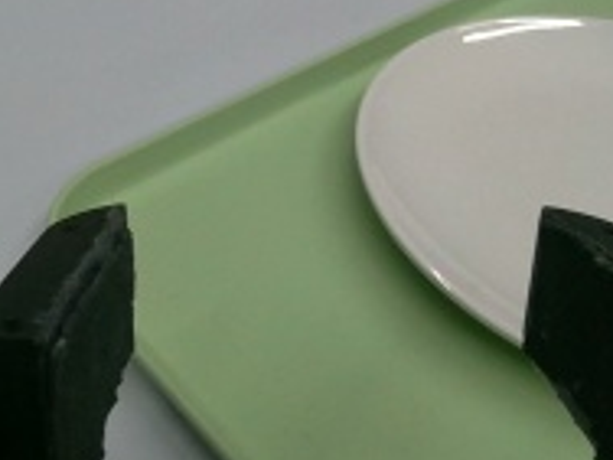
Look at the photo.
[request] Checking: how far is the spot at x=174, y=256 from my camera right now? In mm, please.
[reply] 236 mm.
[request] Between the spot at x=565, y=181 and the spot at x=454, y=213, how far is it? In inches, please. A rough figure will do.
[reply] 2 in.
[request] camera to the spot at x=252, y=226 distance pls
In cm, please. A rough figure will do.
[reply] 25 cm.
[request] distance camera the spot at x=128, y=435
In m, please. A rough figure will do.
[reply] 0.20 m.
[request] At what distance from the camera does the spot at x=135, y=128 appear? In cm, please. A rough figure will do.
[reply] 29 cm.
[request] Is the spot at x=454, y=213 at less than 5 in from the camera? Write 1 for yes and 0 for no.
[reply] 0
